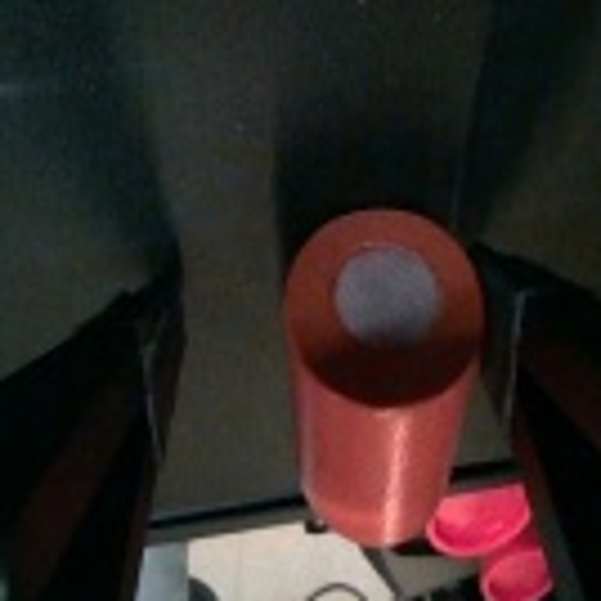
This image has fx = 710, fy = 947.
Query: How far away does the carrot located at (392, 378) sit from the point where this was shot in cm? Just the number.
Result: 11.4
Query: How far away does pixel (338, 356) sit from the point where this was shot in cm? Just the number.
Result: 11.6
Query: How far away does pixel (414, 392) sit from the point where this was shot in cm? Just the number.
Result: 11.2
Query: How far away does pixel (356, 325) sit from the point where this was shot in cm? Just the number.
Result: 11.9
Query: How far away does pixel (378, 370) sit from the point where this was shot in cm? Just the number.
Result: 11.5
